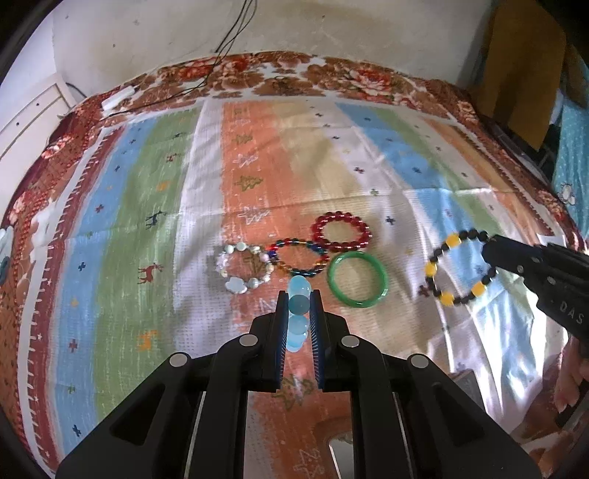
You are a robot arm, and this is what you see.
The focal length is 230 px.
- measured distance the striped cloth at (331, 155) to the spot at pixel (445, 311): 12.7 inches.
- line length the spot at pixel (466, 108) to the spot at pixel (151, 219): 50.6 inches.
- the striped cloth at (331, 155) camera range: 15.5 inches.
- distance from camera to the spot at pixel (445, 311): 9.3 inches.
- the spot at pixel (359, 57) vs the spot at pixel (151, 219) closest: The spot at pixel (151, 219).
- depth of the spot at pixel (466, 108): 28.5 inches.
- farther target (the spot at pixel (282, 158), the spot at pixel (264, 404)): The spot at pixel (282, 158).
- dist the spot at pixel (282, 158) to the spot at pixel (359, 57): 32.2 inches.
